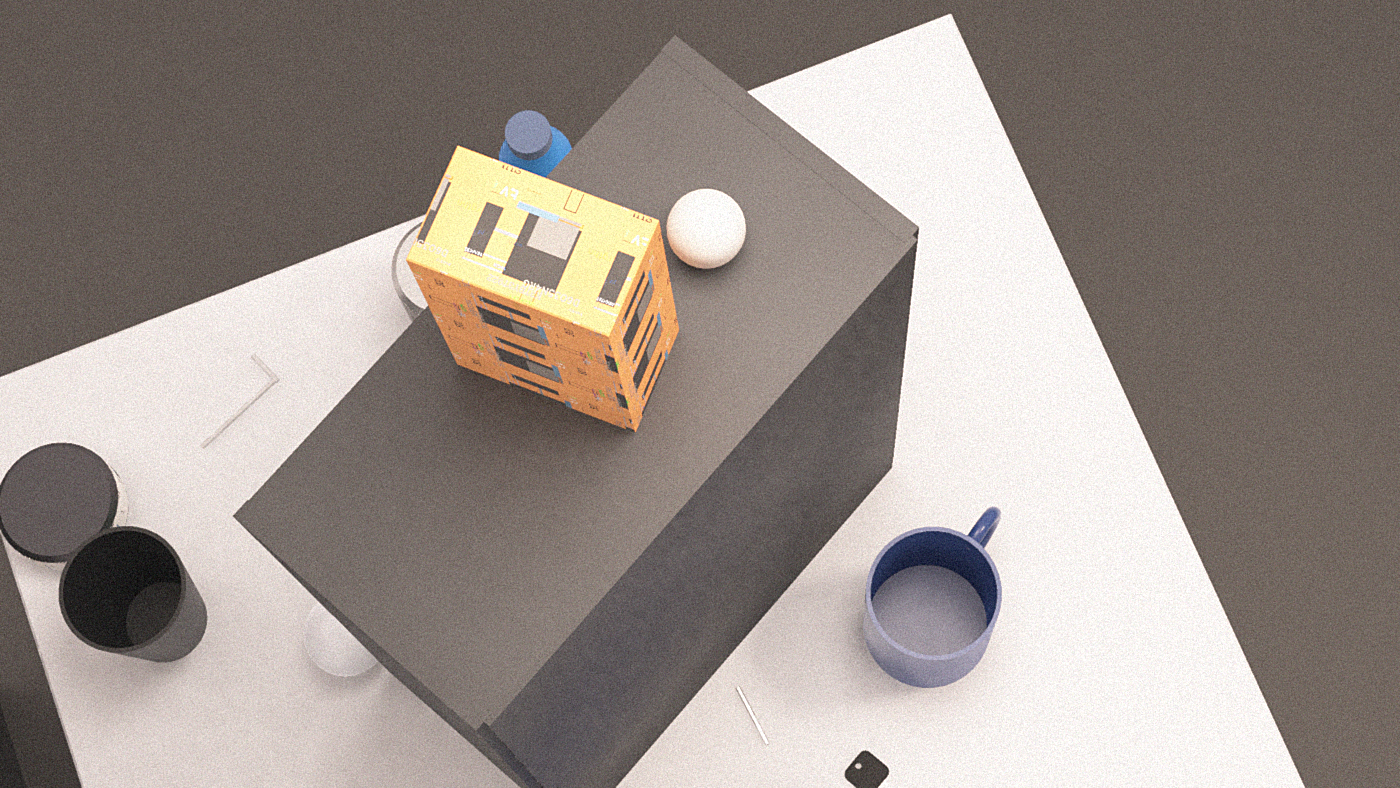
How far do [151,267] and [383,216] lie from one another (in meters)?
0.25

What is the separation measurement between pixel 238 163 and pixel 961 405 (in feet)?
3.93

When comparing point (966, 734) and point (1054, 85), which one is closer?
point (966, 734)

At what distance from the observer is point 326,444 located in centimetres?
127.6

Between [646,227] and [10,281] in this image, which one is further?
[10,281]

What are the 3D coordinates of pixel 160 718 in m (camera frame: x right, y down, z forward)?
(-0.368, 0.221, 1.733)

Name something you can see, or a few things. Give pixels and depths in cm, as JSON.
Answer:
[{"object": "can", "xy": [59, 502], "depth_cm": 174.1}, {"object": "key", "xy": [867, 772], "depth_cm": 169.8}]

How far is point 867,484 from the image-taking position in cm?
171.4

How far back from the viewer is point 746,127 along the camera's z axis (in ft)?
4.30

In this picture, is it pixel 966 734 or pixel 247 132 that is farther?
pixel 247 132

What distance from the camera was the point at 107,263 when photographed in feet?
8.85

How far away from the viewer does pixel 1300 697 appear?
2.52 meters

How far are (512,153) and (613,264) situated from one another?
58.0 cm

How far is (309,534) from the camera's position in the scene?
126.4 cm

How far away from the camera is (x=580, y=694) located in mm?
1374

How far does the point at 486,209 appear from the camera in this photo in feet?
3.70

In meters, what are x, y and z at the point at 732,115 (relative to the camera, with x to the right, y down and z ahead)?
(0.017, -0.144, 1.314)

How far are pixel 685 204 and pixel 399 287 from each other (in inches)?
18.52
